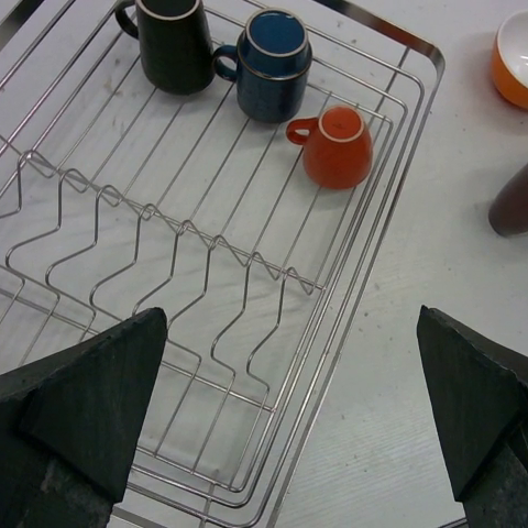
Prompt: Loading items starting from the right side of the image, is the blue mug near (272,54) loaded before or after the black mug near (174,37)?
Response: before

Prompt: To increase the gap between the black mug near (174,37) and the blue mug near (272,54) by moving only the black mug near (174,37), do I sweep it left or right in the image?
Response: left

